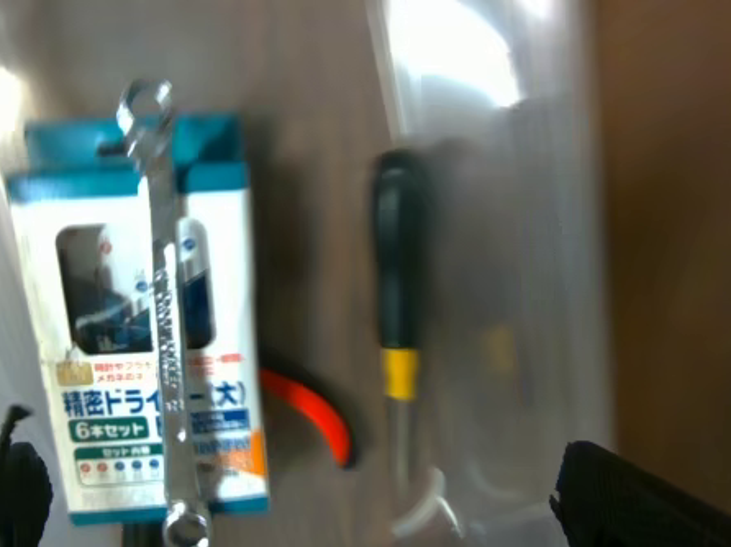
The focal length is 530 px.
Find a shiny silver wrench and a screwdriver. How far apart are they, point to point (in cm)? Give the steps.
Shiny silver wrench: pixel (189, 521), depth ≈ 19.8 cm
Screwdriver: pixel (399, 180), depth ≈ 20.9 cm
Gap in the image plane ≈ 15.3 cm
Depth gap = 20.9 - 19.8 = 1.1 cm
Straight-line distance = sqrt(gap in the image plane^2 + depth gap^2) = sqrt(15.3^2 + 1.1^2) = 15.3 cm
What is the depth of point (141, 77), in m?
0.20
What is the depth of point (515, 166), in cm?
22.2
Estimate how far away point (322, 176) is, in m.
0.22
